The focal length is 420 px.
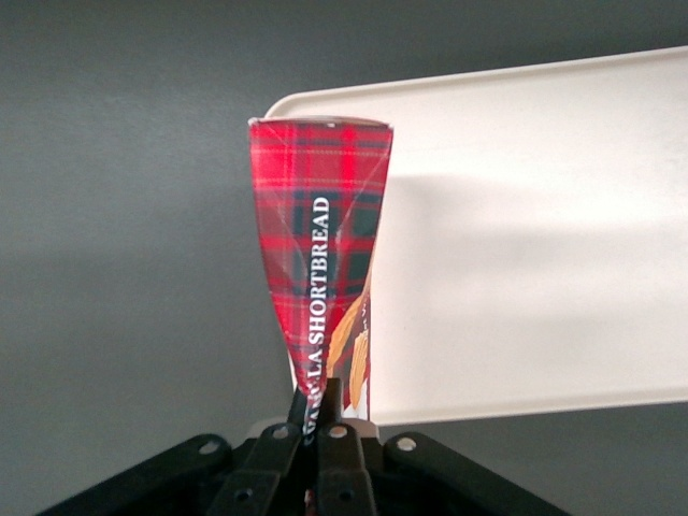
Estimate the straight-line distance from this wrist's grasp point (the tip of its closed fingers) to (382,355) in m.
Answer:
0.19

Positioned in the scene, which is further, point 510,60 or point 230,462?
point 510,60

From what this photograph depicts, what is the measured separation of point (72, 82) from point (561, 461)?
50.6 cm

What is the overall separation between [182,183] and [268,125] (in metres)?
0.24

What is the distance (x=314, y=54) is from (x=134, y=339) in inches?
10.76

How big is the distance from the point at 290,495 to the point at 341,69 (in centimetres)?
28.6

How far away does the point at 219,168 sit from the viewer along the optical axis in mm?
323

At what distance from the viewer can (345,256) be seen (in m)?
0.12

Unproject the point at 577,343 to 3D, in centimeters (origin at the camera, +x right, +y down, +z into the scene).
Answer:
(18.6, 6.4, 33.5)

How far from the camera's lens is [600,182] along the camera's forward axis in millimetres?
311

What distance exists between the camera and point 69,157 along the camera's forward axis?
1.071ft

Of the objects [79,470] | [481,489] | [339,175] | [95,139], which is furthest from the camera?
[79,470]

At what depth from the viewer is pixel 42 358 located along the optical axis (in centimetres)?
36.1

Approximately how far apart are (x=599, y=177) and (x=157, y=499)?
13.32 inches

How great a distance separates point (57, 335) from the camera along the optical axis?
356 millimetres

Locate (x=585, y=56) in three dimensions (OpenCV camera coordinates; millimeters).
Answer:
(171, -149, 298)

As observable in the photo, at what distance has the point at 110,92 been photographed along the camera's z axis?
31.6 cm

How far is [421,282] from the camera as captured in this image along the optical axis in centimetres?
33.1

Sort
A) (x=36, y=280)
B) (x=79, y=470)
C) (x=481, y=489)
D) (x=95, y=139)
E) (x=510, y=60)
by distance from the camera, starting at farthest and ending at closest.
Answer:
(x=79, y=470) > (x=36, y=280) > (x=95, y=139) > (x=510, y=60) > (x=481, y=489)

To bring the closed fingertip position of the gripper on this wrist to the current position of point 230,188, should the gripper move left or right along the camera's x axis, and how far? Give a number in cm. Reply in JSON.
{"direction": "left", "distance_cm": 7.9}

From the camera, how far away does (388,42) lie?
30.1cm

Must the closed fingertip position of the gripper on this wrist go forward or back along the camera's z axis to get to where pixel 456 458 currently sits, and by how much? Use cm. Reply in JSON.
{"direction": "back", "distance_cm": 6.1}

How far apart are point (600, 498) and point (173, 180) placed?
0.45 m

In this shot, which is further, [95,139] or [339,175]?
[95,139]

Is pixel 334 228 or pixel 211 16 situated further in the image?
pixel 211 16

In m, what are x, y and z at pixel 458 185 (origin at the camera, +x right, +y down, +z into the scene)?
(0.084, -0.059, 0.316)

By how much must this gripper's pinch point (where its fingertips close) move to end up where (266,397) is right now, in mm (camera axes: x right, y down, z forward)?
(-58, 63, 196)
